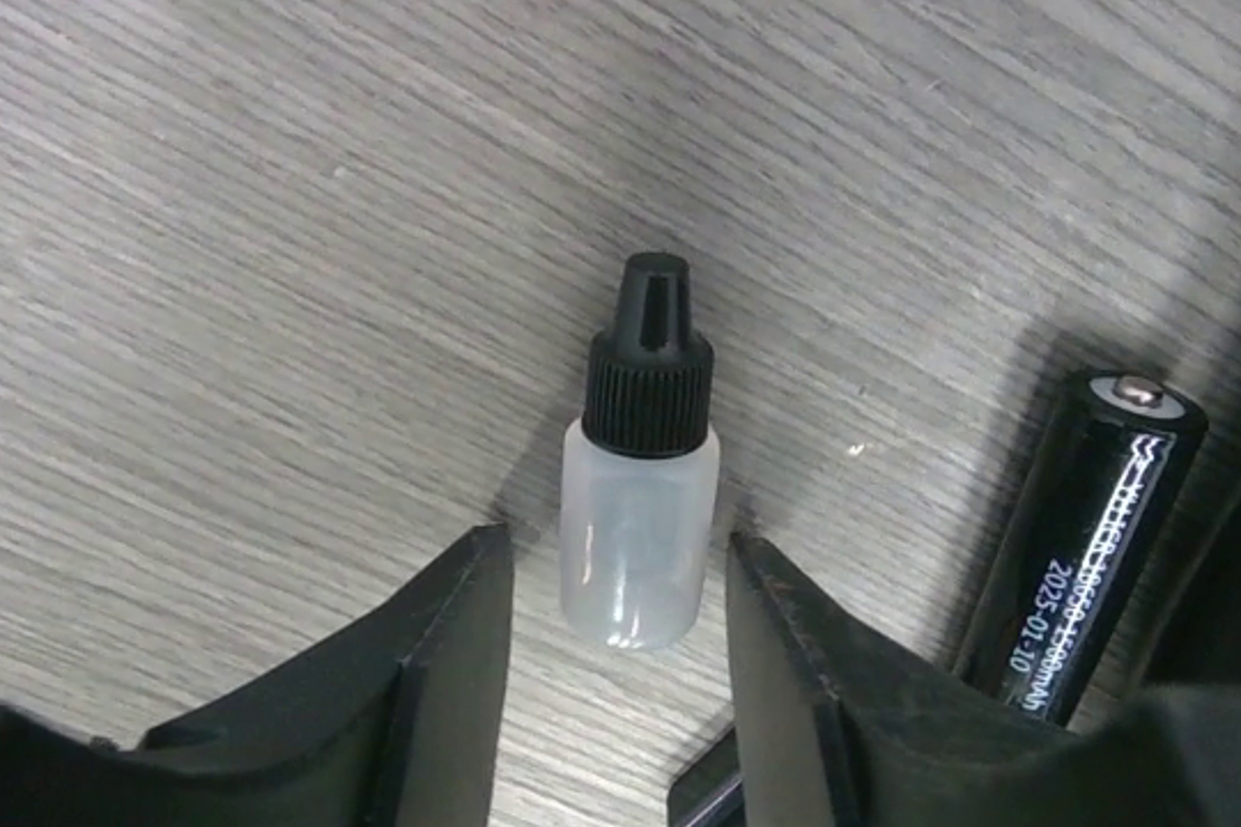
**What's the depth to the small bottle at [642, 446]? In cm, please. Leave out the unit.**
12.3

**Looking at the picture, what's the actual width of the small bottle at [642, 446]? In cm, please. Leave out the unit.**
2.0

